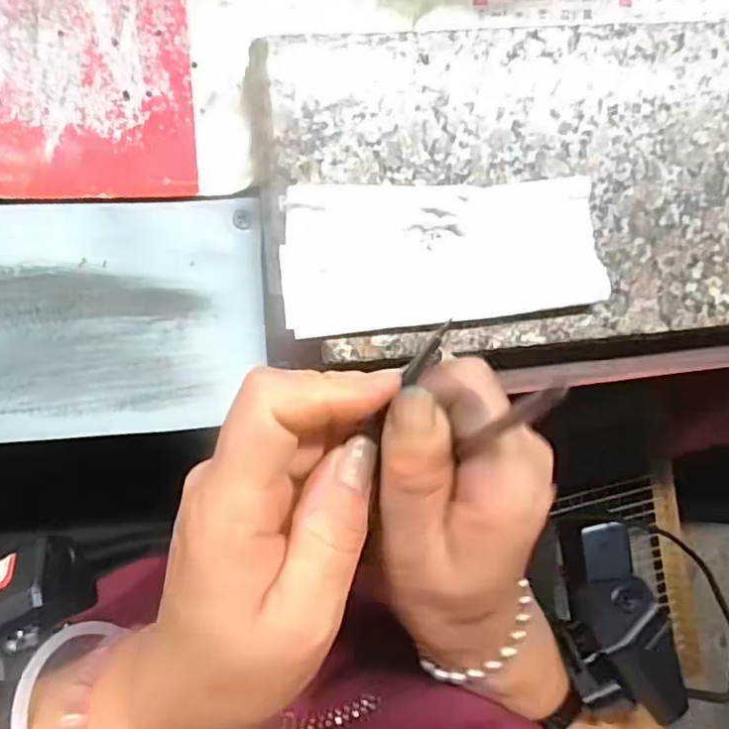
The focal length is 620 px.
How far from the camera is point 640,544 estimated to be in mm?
717

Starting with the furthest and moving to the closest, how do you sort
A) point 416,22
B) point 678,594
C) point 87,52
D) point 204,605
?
point 678,594
point 416,22
point 87,52
point 204,605

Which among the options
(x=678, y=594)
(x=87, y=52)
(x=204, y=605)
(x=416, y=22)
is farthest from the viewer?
(x=678, y=594)

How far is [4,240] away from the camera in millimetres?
238

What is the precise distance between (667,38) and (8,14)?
10.82 inches

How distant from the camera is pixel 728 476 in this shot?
41.52 inches

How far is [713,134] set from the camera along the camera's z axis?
0.28 metres

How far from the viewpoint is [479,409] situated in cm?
18.8

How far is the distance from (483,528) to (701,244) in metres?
0.17

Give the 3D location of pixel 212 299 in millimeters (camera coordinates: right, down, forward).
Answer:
(-63, -27, 254)

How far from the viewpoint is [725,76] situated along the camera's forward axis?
277 millimetres

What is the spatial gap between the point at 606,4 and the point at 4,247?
0.29 m

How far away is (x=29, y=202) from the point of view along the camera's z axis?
243 mm

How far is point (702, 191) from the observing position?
0.905 ft

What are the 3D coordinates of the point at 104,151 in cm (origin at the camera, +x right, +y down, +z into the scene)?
(-10.7, -8.8, 25.0)

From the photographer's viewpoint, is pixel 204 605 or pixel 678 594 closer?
pixel 204 605

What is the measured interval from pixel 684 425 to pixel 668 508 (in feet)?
0.94

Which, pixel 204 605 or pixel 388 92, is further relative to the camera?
pixel 388 92

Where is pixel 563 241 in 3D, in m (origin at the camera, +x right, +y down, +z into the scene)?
(0.084, -0.052, 0.263)

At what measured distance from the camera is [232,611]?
0.17 meters

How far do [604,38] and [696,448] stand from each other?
83.1cm

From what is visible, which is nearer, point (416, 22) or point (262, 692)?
point (262, 692)

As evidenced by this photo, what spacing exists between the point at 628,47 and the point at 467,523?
216 millimetres
